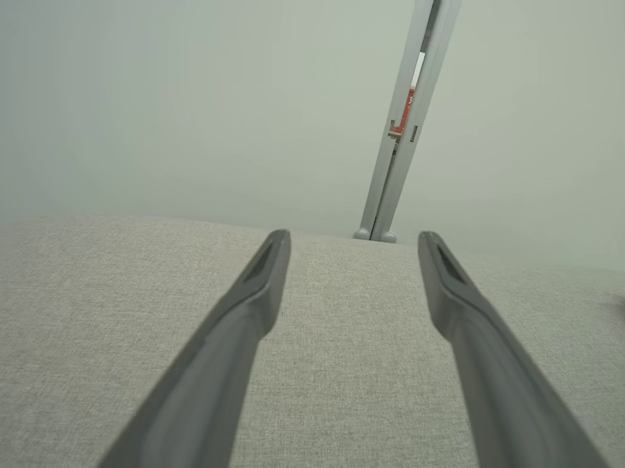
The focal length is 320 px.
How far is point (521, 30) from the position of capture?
0.561 metres

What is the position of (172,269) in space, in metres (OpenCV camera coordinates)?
(-0.139, 0.035, 0.332)

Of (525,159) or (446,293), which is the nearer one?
(446,293)

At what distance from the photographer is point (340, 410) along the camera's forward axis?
0.223 meters

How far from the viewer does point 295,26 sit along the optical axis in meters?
0.567

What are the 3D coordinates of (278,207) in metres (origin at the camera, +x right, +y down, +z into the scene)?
(-0.078, -0.063, 0.743)

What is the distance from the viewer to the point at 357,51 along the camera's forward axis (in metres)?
0.584

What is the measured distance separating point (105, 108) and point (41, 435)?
62.8cm

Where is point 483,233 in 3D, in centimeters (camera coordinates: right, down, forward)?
(44.3, 0.0, 78.4)

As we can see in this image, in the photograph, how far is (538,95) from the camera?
618mm

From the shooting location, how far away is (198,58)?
23.41 inches

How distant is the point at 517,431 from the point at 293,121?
658 millimetres

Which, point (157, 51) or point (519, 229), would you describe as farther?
point (519, 229)

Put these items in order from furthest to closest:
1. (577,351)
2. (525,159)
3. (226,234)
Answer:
1. (525,159)
2. (226,234)
3. (577,351)

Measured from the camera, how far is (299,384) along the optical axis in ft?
0.773

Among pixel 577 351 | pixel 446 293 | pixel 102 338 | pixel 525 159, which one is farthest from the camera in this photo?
pixel 525 159

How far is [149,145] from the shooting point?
0.675 meters

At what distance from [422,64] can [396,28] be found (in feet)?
0.283

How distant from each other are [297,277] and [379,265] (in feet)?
0.365

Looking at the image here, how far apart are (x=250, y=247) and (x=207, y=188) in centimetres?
38.5

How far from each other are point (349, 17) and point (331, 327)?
1.816 feet

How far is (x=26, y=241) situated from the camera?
0.353 metres

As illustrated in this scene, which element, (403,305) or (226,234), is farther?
(226,234)
